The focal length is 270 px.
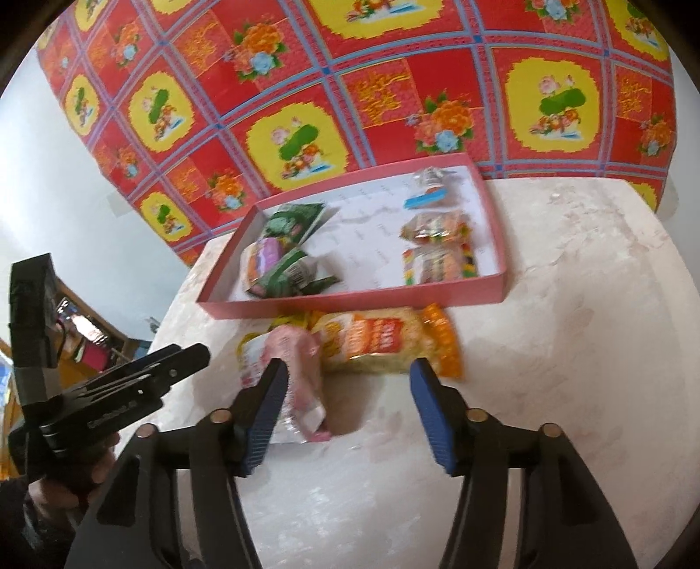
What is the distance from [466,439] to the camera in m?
0.067

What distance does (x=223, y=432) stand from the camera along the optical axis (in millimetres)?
67

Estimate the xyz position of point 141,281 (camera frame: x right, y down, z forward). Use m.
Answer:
(-0.636, -0.035, 0.638)

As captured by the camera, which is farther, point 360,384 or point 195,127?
point 195,127

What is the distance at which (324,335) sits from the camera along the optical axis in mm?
179

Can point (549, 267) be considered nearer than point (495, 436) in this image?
No

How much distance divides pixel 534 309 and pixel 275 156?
1.016ft

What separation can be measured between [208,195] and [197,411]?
0.301m

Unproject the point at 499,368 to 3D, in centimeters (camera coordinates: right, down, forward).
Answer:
(9.1, 4.6, 14.2)

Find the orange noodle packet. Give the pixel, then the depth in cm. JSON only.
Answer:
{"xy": [378, 344], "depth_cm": 16.1}

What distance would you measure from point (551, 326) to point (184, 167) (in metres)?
0.453

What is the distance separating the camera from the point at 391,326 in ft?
0.544

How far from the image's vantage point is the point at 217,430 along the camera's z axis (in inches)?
2.61

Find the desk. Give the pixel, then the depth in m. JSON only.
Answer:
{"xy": [350, 503], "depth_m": 0.124}

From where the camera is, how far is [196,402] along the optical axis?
211 millimetres

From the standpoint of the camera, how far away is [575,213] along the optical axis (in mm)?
178

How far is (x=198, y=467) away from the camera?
50 millimetres

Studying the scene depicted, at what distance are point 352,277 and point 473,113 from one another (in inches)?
8.13

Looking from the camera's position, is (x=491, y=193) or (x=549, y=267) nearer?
(x=549, y=267)
